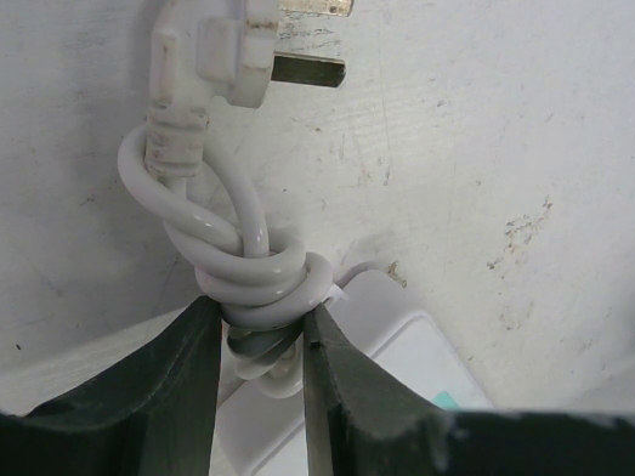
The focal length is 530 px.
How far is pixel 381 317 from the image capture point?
0.536ft

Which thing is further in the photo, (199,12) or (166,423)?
(199,12)

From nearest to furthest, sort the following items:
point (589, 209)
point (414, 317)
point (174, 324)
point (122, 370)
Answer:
point (122, 370), point (174, 324), point (414, 317), point (589, 209)

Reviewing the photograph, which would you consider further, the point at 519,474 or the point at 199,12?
the point at 199,12

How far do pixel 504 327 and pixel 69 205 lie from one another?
0.205m

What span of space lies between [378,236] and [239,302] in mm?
69

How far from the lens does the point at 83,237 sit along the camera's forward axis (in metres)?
0.128

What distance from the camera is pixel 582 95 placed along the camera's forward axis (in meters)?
0.205

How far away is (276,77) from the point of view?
0.402 feet

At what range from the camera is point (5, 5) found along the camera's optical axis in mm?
99

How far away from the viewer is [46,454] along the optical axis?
0.139ft

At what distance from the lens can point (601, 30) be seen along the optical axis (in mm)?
195

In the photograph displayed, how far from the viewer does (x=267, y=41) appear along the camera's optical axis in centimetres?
10.6

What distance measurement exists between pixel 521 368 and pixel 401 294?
150mm

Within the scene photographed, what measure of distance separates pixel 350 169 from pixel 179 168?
0.206 ft

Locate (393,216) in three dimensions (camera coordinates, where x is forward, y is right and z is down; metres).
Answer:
(0.183, 0.026, -0.007)

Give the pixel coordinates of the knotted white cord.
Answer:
[260,276]

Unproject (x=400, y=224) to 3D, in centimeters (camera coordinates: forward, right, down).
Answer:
(18.6, 2.8, -0.5)
